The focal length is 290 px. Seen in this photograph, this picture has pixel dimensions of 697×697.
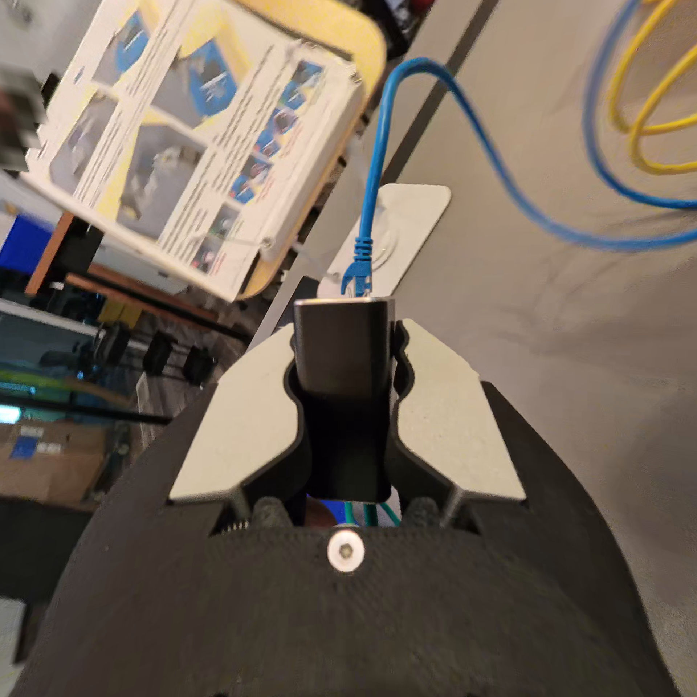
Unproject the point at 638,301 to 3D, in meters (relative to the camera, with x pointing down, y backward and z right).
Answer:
(-0.037, -0.233, 0.231)

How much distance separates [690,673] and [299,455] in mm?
275

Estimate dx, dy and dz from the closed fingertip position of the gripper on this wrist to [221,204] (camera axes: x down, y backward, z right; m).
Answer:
(-0.151, -0.186, -0.143)

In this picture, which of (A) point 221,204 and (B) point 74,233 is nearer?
(A) point 221,204

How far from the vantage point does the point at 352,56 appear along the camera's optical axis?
12.57 inches

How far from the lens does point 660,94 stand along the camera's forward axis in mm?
221

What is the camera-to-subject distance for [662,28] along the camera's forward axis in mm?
287

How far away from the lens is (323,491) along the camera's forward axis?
0.302 feet

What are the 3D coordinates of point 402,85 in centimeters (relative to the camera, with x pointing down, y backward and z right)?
(-51.9, -57.6, 10.7)

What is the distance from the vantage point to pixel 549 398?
251 millimetres

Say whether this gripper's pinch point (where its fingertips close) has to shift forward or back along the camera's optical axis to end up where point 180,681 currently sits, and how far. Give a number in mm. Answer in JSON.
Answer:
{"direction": "back", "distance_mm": 106}

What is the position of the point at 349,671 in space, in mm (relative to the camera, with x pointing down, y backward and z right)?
(42, -38, 0)

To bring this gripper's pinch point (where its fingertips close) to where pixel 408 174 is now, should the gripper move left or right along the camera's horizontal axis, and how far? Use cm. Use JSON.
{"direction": "right", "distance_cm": 9.8}

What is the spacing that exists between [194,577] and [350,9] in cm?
49.0

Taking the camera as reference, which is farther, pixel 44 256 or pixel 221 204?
pixel 44 256

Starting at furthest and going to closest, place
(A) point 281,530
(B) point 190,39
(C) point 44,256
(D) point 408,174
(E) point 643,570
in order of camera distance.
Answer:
(C) point 44,256 > (D) point 408,174 > (B) point 190,39 > (E) point 643,570 > (A) point 281,530

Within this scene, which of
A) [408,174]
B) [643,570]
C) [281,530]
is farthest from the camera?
[408,174]

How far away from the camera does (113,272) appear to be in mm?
2167

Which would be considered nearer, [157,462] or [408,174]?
[157,462]

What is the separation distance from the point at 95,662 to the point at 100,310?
5.585 metres

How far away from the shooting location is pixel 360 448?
0.290 ft

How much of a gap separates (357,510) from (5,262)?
1608 mm

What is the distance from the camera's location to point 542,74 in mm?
365

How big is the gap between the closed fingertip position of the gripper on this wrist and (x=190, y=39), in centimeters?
41.7

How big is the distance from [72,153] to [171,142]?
0.431 ft

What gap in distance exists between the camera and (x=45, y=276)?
1.177m

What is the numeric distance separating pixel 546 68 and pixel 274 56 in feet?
1.088
